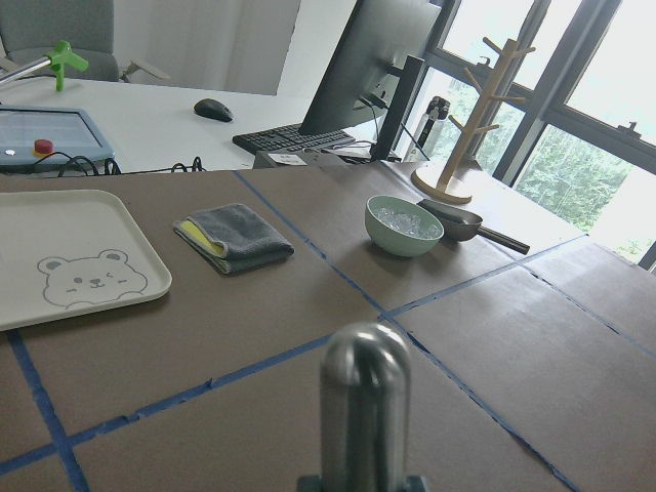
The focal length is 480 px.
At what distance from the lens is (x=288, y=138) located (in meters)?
1.344

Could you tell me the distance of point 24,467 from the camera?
13.28 inches

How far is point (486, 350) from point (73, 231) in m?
0.544

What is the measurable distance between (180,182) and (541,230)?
0.813m

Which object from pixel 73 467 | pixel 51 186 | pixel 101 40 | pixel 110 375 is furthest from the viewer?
pixel 101 40

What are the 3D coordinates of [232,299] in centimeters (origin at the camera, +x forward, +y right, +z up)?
(56.1, -11.3, -6.0)

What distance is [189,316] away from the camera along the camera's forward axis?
515 mm

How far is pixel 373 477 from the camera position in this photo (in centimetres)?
11.9

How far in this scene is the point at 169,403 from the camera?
419mm

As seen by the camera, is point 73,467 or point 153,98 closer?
point 73,467

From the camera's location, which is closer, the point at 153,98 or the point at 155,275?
the point at 155,275

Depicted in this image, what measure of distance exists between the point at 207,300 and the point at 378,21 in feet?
2.375

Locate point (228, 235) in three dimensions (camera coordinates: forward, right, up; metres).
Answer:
(0.642, -0.135, 0.018)

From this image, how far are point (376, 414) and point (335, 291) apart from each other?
0.525 metres

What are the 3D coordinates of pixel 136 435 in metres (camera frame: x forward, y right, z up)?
(0.385, -0.155, -0.151)

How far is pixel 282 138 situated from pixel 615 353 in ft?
3.104

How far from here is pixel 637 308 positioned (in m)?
0.913

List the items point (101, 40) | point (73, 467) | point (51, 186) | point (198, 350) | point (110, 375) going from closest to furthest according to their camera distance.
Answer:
point (73, 467)
point (110, 375)
point (198, 350)
point (51, 186)
point (101, 40)

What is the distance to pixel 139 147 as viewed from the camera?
1043 mm

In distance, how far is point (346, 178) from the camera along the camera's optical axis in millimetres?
994

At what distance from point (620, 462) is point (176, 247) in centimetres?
58.4

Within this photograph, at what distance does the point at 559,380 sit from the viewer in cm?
63.2
